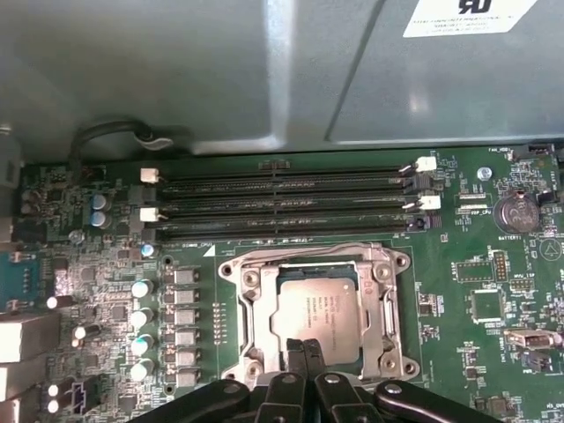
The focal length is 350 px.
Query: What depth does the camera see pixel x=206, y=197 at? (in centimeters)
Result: 19.1 centimeters
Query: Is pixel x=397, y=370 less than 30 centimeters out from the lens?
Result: yes
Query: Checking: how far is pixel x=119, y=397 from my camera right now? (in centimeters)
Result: 17.9 centimeters
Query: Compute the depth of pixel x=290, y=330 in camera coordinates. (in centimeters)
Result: 17.7 centimeters
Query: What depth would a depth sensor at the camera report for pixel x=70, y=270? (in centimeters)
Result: 18.7 centimeters
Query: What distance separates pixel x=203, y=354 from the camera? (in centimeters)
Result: 18.2 centimeters
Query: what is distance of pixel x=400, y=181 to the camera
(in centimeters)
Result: 19.0 centimeters
